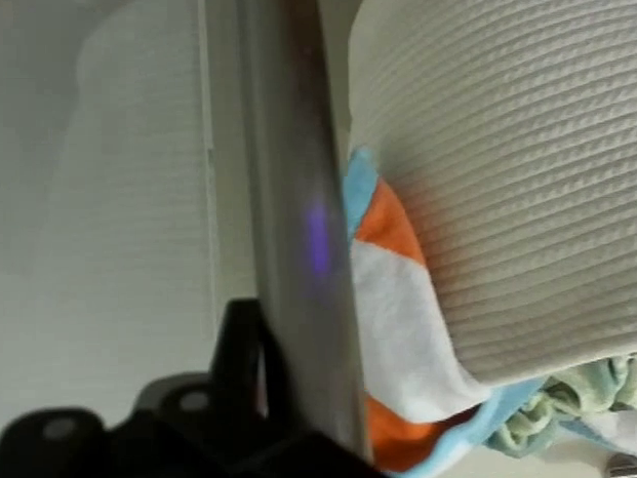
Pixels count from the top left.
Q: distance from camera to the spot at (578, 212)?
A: About 41.7 centimetres from the camera.
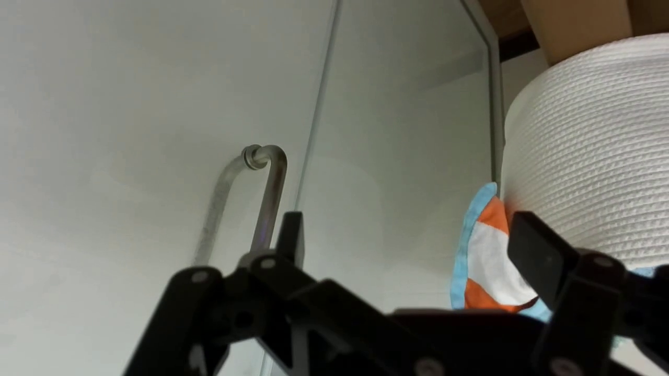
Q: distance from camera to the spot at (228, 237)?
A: About 49.4 centimetres from the camera.
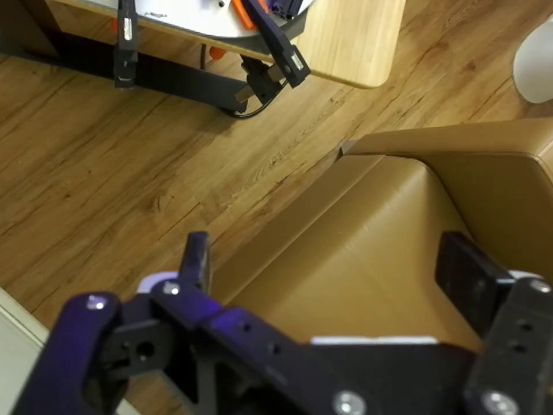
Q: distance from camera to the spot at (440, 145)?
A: About 89.0 centimetres from the camera.
